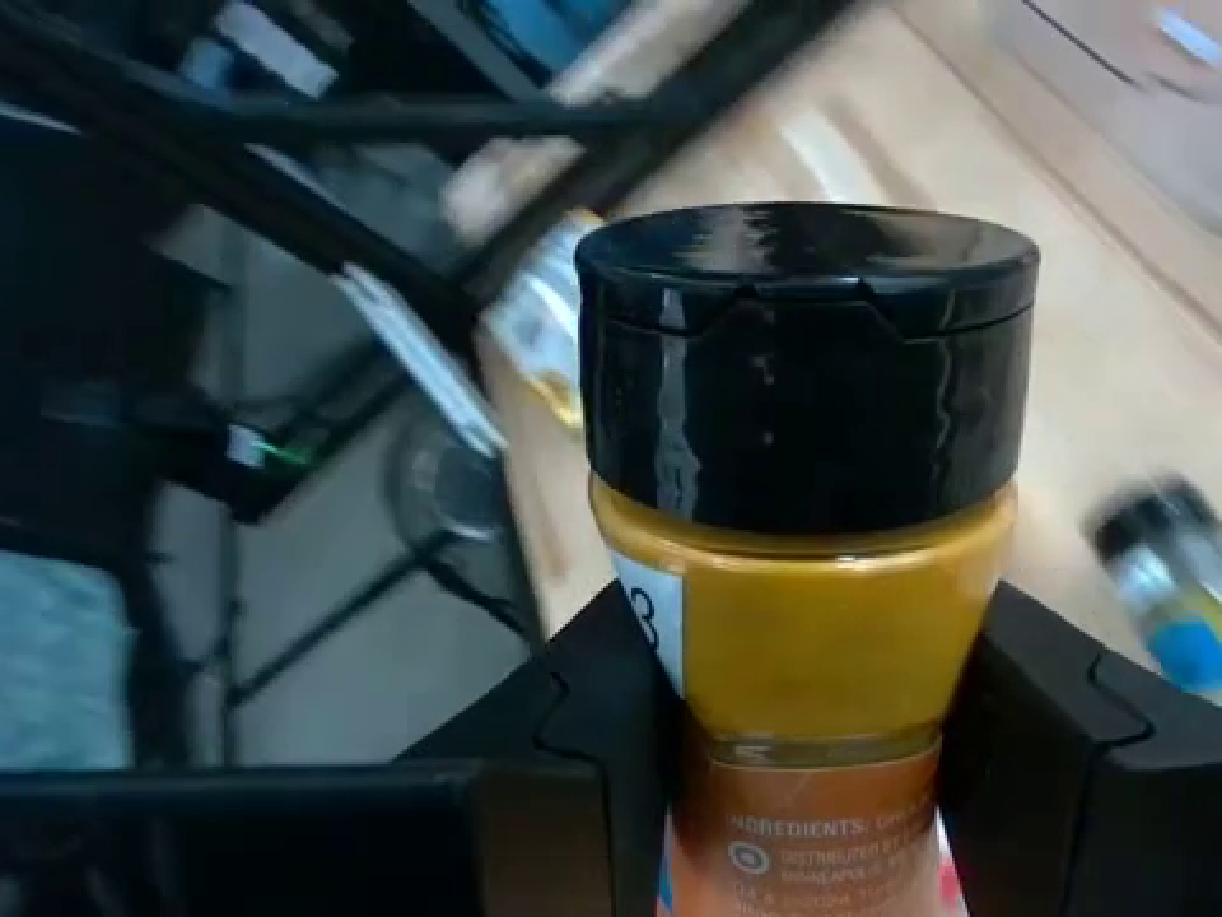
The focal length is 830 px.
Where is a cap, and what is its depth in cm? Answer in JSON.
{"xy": [803, 329], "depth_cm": 6.2}
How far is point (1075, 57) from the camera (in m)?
0.436
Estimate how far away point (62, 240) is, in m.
2.758
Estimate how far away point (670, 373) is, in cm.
6.6
